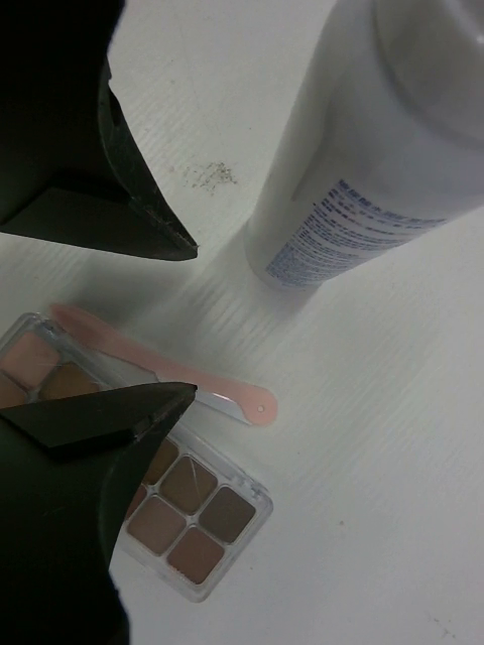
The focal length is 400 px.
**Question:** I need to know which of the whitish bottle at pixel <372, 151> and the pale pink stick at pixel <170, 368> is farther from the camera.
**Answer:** the pale pink stick

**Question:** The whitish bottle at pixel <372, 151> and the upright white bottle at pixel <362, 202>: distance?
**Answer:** approx. 0.5 in

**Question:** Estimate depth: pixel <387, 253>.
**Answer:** approx. 7.2 in

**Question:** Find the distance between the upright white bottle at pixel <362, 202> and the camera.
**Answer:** approx. 2.8 in

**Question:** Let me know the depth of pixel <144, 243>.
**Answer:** approx. 4.8 in

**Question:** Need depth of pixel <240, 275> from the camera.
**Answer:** approx. 7.0 in

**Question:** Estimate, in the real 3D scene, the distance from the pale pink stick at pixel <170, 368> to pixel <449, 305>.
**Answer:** approx. 5.2 in

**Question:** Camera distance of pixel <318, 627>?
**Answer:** approx. 6.8 in

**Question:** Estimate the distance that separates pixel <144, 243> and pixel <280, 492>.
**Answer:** approx. 4.8 in

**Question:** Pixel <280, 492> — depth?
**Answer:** approx. 6.8 in

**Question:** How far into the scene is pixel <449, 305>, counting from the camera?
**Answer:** approx. 7.3 in

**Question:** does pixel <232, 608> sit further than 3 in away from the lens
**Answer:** yes

